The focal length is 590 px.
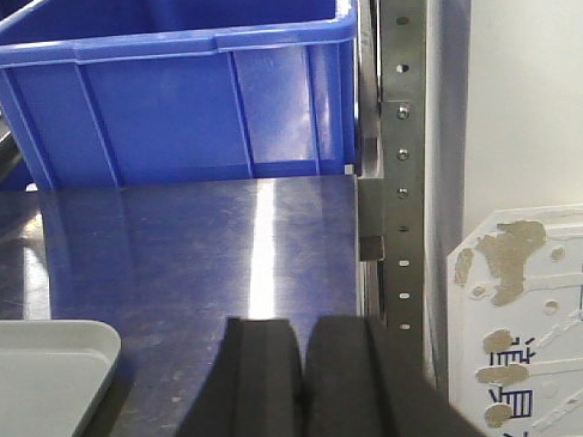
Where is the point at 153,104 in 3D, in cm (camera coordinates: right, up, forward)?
(-12.4, 10.3, 53.5)

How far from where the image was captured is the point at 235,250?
1.449 feet

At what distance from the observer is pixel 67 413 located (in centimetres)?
30.8

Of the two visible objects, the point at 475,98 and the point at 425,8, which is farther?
the point at 475,98

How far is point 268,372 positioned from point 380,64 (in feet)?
1.858

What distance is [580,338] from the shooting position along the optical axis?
2.669 ft

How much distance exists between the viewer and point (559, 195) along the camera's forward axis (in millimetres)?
735

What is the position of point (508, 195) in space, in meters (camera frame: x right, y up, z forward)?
(0.271, 0.029, 0.740)

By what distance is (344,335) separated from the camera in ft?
0.346

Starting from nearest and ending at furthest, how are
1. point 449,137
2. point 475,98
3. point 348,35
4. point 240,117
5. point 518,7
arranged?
point 348,35 < point 240,117 < point 518,7 < point 475,98 < point 449,137

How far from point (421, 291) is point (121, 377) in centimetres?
48.5

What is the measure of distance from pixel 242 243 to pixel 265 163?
13.1cm

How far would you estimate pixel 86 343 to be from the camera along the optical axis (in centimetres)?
34.6

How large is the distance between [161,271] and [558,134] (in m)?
0.509

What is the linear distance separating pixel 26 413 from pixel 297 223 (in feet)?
0.756

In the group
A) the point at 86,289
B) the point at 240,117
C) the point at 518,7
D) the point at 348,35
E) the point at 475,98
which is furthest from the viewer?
the point at 475,98

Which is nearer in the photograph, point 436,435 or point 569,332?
point 436,435

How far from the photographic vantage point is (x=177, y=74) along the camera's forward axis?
51.4 centimetres

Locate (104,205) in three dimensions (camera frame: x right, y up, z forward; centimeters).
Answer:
(-16.6, 1.2, 53.3)

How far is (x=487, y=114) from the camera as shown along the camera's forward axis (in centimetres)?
69.9

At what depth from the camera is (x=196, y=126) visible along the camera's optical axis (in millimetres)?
544

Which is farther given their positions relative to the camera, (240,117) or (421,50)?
(421,50)

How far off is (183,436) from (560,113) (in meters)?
0.704
